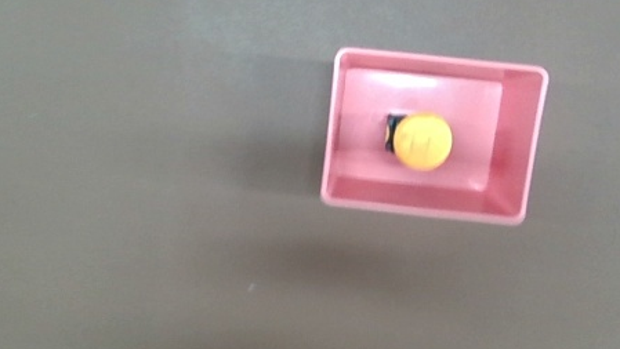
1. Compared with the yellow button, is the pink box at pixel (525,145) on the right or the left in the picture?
right
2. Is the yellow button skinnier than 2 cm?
no
